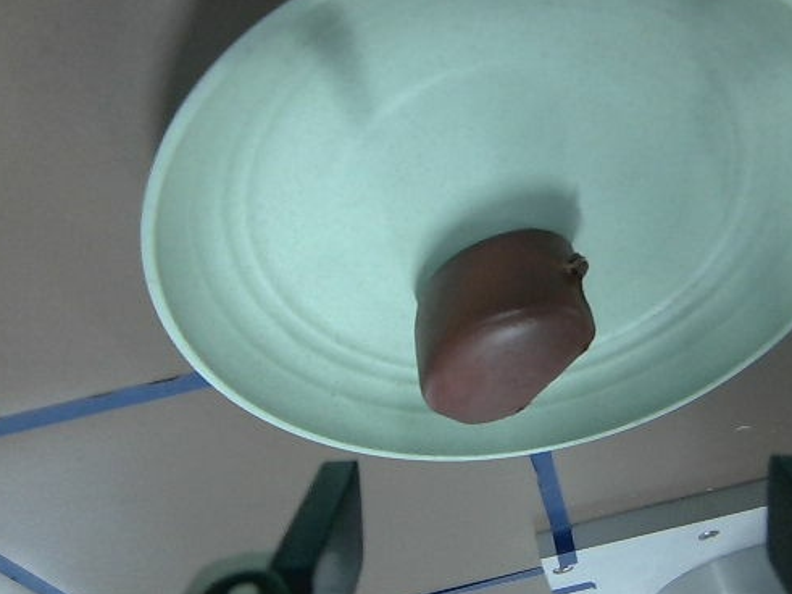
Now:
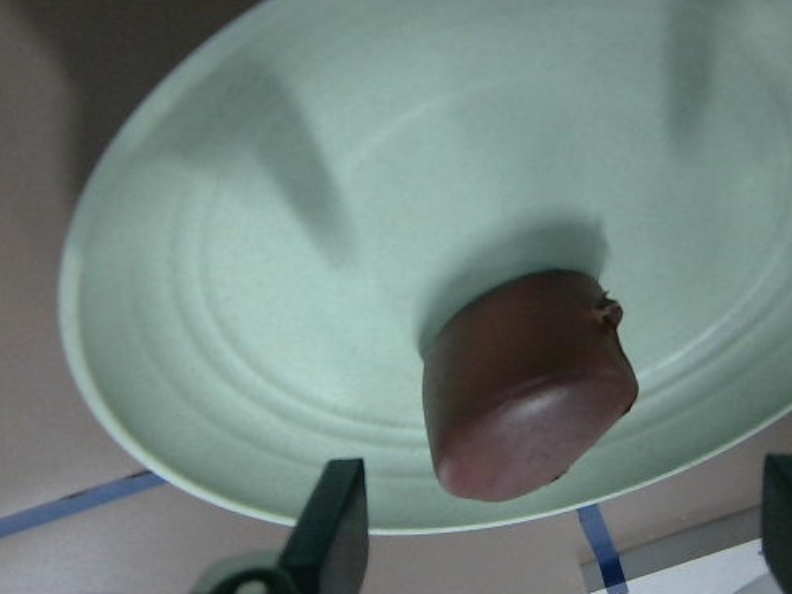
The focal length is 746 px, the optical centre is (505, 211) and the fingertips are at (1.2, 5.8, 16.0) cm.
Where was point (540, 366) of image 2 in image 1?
[516, 301]
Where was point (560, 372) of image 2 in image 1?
[532, 306]
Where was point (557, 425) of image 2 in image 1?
[525, 352]
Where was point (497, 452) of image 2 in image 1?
[474, 372]
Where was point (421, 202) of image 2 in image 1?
[432, 156]
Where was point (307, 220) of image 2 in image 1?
[338, 160]
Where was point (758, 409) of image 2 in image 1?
[700, 377]
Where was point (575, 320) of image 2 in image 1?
[548, 268]
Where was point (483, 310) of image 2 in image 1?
[472, 256]
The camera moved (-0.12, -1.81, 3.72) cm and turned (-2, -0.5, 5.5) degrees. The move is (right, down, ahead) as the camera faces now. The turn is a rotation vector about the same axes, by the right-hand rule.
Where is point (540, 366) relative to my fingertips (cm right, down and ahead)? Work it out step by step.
In image 1: (516, 301)
Lens distortion: small
Without the rotation = (516, 301) rotated by (2, 0.5, -5.5) degrees = (530, 273)
Shift in y = 273 − 366 = -93 px
Pixels from centre = 273 − 211 = 62 px
Depth = (focal length × move down − pixels from centre × move ahead) ÷ shift = (746 × (-1.81) − 62 × 3.72) ÷ (-93) = (-1350.26 − 230.64) ÷ (-93) = -1580.9 ÷ (-93) = 17.0 cm
Right of the camera = (x − centre x) × depth ÷ focal length = (540 − 505) × 17.0 ÷ 746 = 0.8 cm
Down from the camera = (y − centre y) × depth ÷ focal length = (366 − 211) × 17.0 ÷ 746 = 3.5 cm
From the fingertips = (right, down, depth) − fingertips = (0.8, 3.5, 17.0) − (1.2, 5.8, 16.0) = (-0.4, -2.3, 1.0) cm
Between the fingers? no
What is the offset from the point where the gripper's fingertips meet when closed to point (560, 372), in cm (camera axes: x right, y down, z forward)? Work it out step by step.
In image 1: (532, 306)
Lens distortion: small
Without the rotation = (532, 306) rotated by (2, 0.5, -5.5) degrees = (546, 276)
Shift in y = 276 − 372 = -96 px
Pixels from centre = 276 − 211 = 65 px
Depth = (focal length × move down − pixels from centre × move ahead) ÷ shift = (746 × (-1.81) − 65 × 3.72) ÷ (-96) = (-1350.26 − 241.8) ÷ (-96) = -1592.06 ÷ (-96) = 16.6 cm
Right of the camera = (x − centre x) × depth ÷ focal length = (560 − 505) × 16.6 ÷ 746 = 1.2 cm
Down from the camera = (y − centre y) × depth ÷ focal length = (372 − 211) × 16.6 ÷ 746 = 3.6 cm
From the fingertips = (right, down, depth) − fingertips = (1.2, 3.6, 16.6) − (1.2, 5.8, 16.0) = (0.0, -2.2, 0.6) cm
Between the fingers? no
